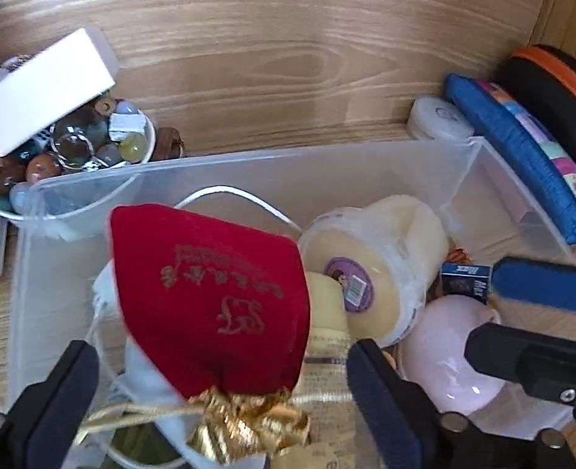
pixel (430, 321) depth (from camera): 6.7 inches
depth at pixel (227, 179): 6.8 inches
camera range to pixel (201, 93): 10.2 inches
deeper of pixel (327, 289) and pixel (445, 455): Pixel (327, 289)
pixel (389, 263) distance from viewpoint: 5.9 inches
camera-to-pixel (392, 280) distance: 6.0 inches
